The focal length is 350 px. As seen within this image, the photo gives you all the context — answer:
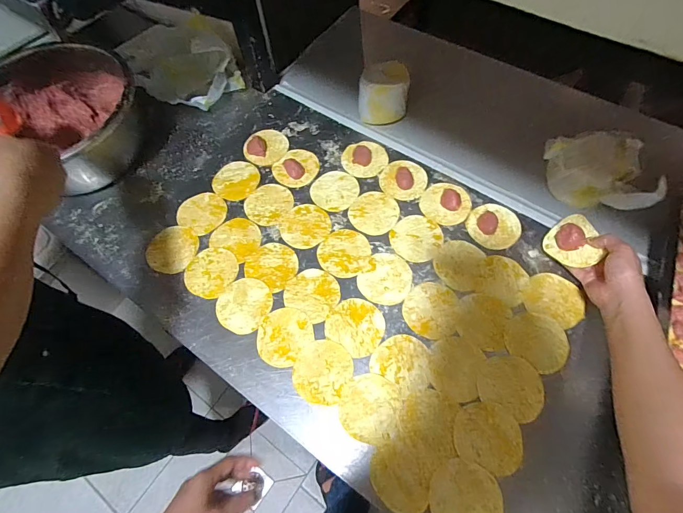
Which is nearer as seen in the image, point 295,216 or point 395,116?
point 295,216

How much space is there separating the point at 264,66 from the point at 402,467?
712 millimetres

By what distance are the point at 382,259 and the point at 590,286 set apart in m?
0.29

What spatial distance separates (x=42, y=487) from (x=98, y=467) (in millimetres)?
774

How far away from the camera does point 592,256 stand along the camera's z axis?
1.632 feet

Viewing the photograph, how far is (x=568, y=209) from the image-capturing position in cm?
58.0

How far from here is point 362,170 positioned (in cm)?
63.9

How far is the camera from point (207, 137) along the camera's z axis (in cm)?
68.6

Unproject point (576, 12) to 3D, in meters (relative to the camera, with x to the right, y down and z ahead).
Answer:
(0.255, -0.265, 0.385)

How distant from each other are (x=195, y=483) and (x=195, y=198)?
1.422 ft

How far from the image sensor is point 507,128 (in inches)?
32.53

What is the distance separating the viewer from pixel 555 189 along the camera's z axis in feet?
1.95

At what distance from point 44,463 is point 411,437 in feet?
1.76

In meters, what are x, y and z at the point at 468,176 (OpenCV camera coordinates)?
(0.228, -0.144, 0.637)

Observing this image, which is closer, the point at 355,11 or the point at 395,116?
the point at 395,116

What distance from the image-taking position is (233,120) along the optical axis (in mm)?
705

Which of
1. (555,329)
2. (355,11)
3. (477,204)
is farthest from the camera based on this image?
(355,11)

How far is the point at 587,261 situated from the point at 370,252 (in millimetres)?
307

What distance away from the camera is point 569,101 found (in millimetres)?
766

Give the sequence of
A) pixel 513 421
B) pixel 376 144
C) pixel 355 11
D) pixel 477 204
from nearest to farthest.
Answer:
pixel 513 421
pixel 477 204
pixel 376 144
pixel 355 11

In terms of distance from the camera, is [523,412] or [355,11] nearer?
[523,412]

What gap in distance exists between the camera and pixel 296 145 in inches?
26.36

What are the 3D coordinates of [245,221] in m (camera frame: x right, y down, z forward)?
(-0.164, -0.060, 0.603)
